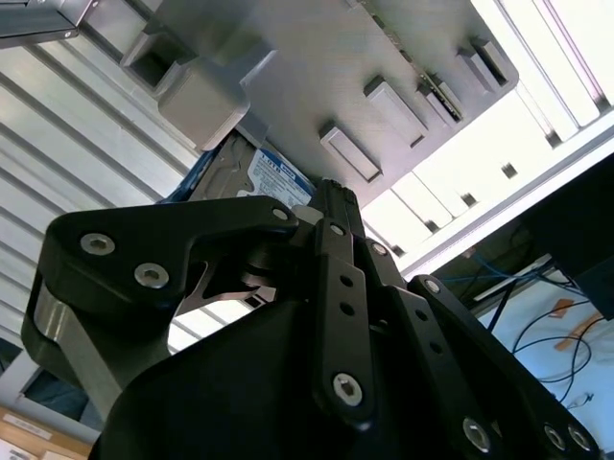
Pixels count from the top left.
The nearer to the camera, of point 485,93 and point 464,257, is point 485,93.
Along the camera's viewing axis, point 404,85 is 27.5 cm out.
Of point 233,99 and point 380,143, the more distant from the viewpoint is point 380,143.
